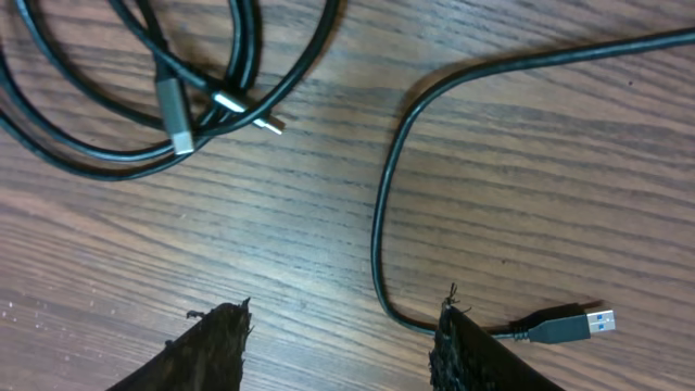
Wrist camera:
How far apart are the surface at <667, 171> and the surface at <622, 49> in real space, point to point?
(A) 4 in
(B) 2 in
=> (B)
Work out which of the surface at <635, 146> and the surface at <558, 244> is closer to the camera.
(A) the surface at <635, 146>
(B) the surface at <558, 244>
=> (A)
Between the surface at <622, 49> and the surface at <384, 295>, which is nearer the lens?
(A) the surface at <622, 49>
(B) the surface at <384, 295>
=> (A)
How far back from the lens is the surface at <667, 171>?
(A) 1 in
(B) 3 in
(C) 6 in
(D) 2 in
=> (C)
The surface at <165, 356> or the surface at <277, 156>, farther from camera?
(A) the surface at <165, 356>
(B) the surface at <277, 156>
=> (B)
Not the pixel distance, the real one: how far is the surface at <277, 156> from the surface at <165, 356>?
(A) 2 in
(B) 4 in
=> (B)
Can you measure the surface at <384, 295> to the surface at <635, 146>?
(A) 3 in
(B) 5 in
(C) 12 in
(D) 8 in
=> (B)
